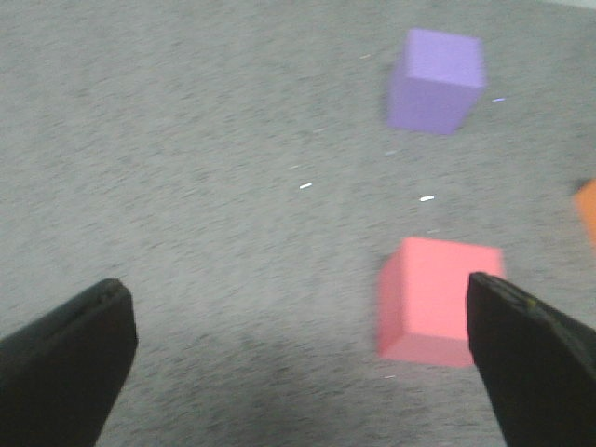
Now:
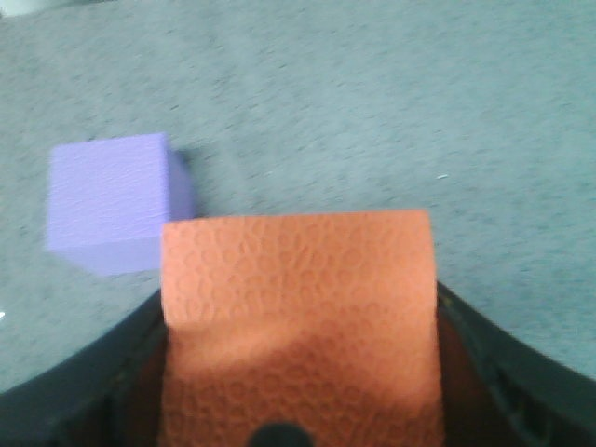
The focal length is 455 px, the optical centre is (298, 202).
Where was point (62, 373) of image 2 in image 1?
on the gripper
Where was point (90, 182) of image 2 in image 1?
[424, 48]
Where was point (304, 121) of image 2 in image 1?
[512, 74]
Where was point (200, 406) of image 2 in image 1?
out of view
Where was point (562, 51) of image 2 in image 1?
out of view
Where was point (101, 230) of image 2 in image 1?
[434, 72]
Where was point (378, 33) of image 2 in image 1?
[557, 41]
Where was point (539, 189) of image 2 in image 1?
out of view
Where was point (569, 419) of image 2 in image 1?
on the gripper
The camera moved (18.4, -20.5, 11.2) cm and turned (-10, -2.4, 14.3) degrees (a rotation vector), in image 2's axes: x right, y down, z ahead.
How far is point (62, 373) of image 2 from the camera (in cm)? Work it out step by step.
Same point in image 1: it moves with the camera, so can't triangulate
Depth ≈ 7.3 cm
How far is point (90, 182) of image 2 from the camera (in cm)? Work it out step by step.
Same point in image 1: (424, 48)
Lens distortion: small
Corrected for the turn = (424, 48) rotated by (10, 2.4, -14.3) degrees = (400, -81)
Disparity in x = 400 - 90 = 310 px
Pixels from centre = 400 - 298 = 102 px
Depth = (focal length · move right - pixels from centre · move ahead) / disparity = (455 · 18.4 - 102 · 11.2) / 310 = (8372 - 1142.4) / 310 = 7229.6 / 310 = 23.3 cm
